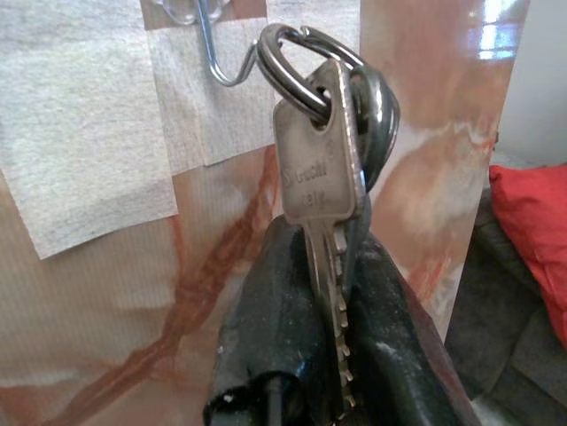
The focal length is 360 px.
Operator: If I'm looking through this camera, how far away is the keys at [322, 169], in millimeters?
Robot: 67 mm.
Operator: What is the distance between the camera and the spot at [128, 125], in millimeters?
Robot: 83 mm.
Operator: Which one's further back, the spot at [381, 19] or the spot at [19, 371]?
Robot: The spot at [381, 19].
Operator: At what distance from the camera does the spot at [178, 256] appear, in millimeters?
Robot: 103 mm.
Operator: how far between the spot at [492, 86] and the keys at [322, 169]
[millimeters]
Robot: 145 mm.
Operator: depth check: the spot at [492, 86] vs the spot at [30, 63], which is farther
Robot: The spot at [492, 86].
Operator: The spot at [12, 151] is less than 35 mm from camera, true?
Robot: No.
